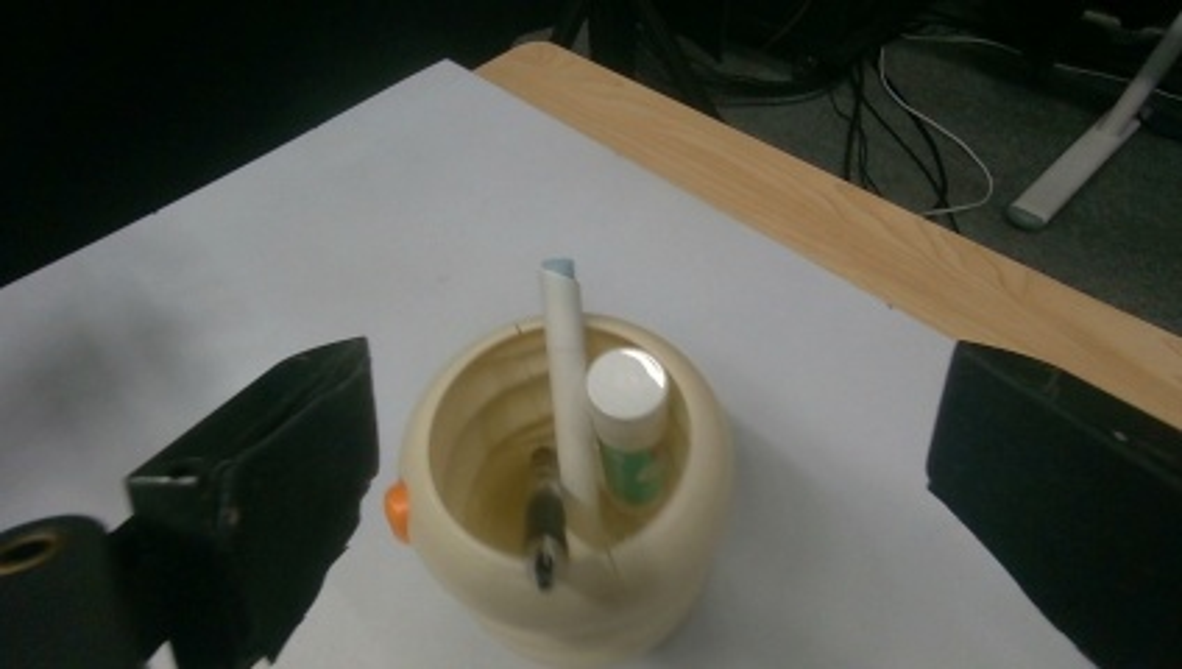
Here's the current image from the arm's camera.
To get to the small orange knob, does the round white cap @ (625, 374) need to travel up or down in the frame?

Down

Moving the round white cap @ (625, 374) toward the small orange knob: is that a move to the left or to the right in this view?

Left

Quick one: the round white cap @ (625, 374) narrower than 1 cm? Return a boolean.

False

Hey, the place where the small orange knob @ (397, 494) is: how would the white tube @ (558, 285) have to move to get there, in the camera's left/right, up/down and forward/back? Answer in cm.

Left 5 cm / down 6 cm / back 1 cm

